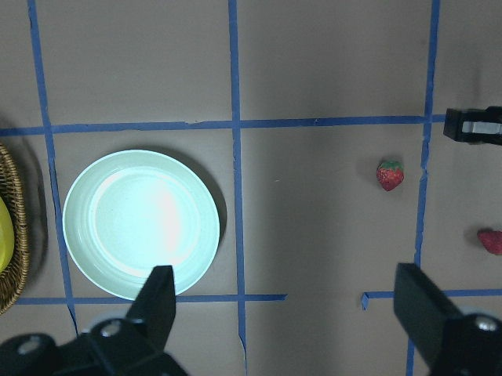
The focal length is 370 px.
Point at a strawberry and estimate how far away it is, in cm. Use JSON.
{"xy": [391, 171], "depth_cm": 43.9}
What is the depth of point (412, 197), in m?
0.474
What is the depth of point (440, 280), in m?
0.498
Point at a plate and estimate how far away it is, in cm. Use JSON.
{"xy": [140, 211], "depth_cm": 47.5}
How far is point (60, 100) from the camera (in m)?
0.452
